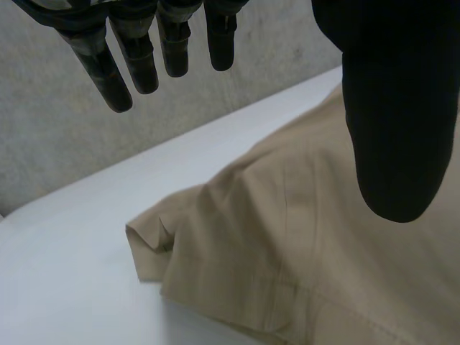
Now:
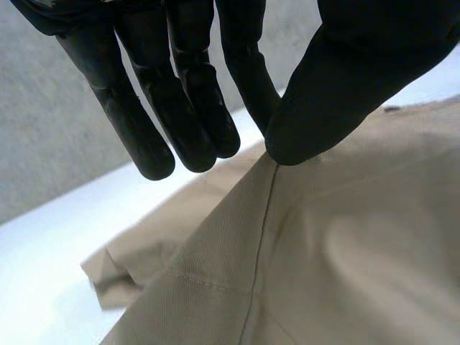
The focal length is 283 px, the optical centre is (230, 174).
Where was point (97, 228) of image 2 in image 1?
[141, 198]
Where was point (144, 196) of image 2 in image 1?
[188, 170]
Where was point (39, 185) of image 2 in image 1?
[90, 154]
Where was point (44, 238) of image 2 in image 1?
[91, 205]
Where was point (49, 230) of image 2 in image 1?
[96, 198]
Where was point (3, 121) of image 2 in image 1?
[60, 90]
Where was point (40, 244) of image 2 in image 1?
[88, 211]
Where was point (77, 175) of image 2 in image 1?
[125, 147]
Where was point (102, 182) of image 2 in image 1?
[148, 155]
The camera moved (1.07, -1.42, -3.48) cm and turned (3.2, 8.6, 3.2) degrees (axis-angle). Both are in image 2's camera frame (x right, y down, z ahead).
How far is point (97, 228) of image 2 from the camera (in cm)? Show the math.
In image 1: (141, 198)
Lens distortion: small
Corrected for the turn = (141, 198) rotated by (-3.2, -8.6, -3.2) degrees = (93, 223)
Disparity in y = 223 - 228 = -5 px, too small to triangulate
Depth by eye: about 44.4 cm
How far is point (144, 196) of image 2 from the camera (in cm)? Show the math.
In image 1: (188, 170)
Lens distortion: small
Corrected for the turn = (188, 170) rotated by (-3.2, -8.6, -3.2) degrees = (143, 190)
Disparity in y = 190 - 196 = -6 px, too small to triangulate
Depth by eye: about 50.0 cm
